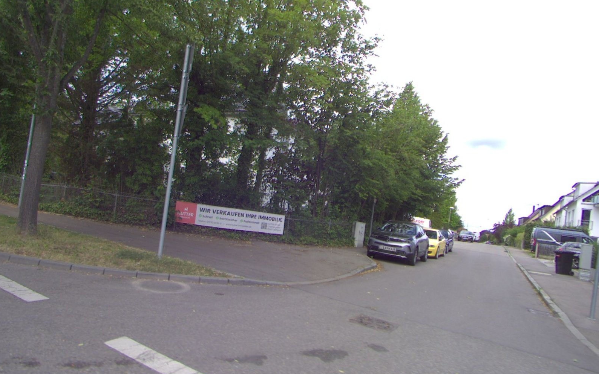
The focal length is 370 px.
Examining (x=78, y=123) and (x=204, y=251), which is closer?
(x=204, y=251)

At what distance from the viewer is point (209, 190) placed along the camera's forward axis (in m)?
14.6

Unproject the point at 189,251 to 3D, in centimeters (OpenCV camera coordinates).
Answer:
(-276, 155, 916)

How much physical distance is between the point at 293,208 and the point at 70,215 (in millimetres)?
7990

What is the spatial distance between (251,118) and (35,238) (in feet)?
28.1

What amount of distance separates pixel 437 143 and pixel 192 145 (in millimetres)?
13958

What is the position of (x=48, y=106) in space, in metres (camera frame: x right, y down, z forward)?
(-5.12, -1.59, 7.39)

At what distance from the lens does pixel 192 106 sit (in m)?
12.3

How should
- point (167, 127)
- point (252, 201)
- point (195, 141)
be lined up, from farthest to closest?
point (252, 201) → point (167, 127) → point (195, 141)

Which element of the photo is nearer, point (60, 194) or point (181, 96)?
point (181, 96)

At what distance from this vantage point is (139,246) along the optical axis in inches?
340

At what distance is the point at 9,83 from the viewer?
13.5 meters

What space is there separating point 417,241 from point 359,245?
3599 mm

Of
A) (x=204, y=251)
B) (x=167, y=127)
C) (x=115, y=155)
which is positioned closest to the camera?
(x=204, y=251)

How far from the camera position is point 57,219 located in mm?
11477

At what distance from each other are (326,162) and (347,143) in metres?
2.83

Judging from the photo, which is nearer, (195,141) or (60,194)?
(195,141)

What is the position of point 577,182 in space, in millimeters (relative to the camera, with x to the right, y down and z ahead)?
(32377, -502, 45153)

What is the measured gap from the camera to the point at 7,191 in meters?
14.3

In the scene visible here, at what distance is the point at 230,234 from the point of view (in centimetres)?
1285

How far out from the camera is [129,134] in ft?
42.2

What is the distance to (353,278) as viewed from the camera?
936 cm

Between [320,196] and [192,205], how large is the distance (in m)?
5.68
